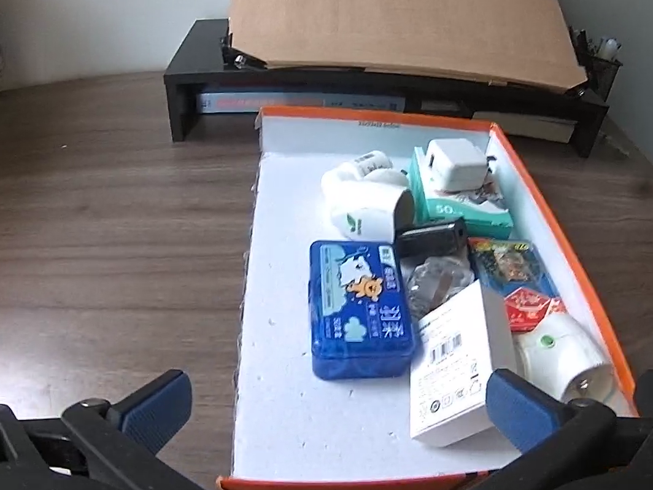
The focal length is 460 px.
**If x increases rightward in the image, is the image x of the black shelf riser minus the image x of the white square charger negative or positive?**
negative

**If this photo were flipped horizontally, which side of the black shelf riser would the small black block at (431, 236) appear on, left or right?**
left

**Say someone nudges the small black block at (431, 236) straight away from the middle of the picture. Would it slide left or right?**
right

